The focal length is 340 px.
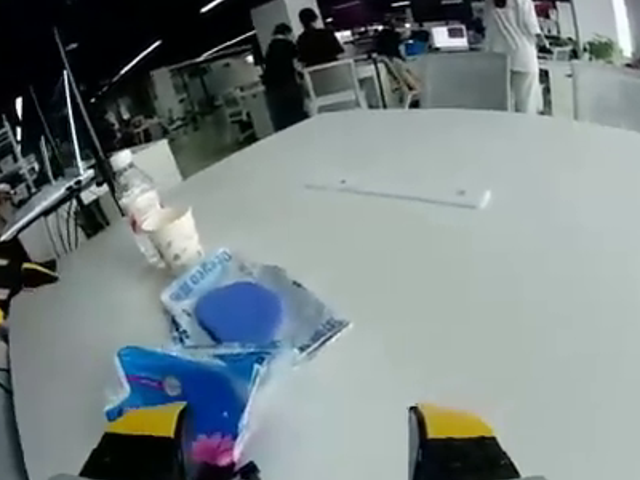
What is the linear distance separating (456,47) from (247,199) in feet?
10.20

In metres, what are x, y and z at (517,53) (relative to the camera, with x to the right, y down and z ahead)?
(1.404, -1.319, 1.800)

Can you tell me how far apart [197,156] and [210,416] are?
189.44 inches

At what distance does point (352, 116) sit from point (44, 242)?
185.6 centimetres

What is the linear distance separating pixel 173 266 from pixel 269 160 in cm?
45.6

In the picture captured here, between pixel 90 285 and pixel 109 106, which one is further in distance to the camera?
pixel 109 106

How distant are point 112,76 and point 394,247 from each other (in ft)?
19.10

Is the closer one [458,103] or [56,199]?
[56,199]

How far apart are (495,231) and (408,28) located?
10.720 feet

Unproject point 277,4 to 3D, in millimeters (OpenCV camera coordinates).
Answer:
(-613, -3947, 4573)

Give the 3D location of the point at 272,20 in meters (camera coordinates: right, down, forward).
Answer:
(-0.709, -3.713, 4.746)

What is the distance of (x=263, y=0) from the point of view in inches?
181.94

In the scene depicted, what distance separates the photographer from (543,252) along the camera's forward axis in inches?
11.64

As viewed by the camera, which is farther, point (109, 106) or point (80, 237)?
point (109, 106)

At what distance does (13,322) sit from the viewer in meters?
0.42

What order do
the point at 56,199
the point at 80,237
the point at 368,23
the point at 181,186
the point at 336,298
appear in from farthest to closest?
the point at 368,23 → the point at 80,237 → the point at 181,186 → the point at 56,199 → the point at 336,298

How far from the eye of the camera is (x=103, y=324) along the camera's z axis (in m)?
0.36

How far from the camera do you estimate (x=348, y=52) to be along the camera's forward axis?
10.729 feet

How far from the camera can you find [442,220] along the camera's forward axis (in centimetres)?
39.1

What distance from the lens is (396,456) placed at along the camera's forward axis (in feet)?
0.56

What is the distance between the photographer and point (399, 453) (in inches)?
6.78

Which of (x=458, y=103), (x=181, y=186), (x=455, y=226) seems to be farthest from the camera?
(x=458, y=103)

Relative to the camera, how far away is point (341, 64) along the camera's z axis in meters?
2.62
